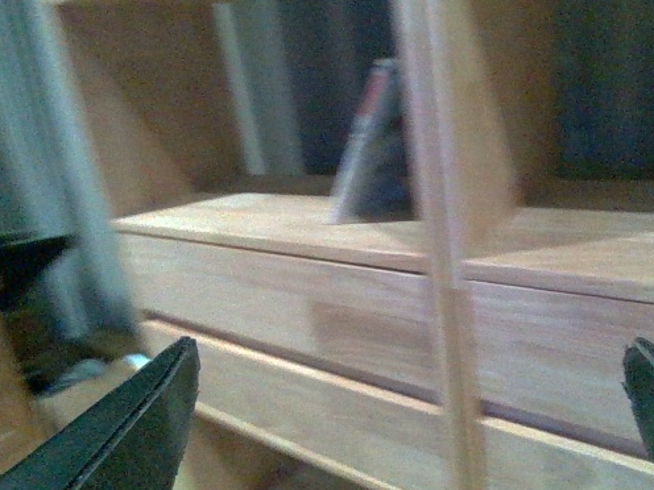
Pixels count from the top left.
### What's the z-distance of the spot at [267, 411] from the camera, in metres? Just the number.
0.759

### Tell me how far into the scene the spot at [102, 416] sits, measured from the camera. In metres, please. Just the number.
0.078

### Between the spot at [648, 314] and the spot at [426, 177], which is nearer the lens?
spot at [648, 314]

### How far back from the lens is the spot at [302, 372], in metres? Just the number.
0.673

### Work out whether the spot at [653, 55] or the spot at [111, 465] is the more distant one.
spot at [653, 55]

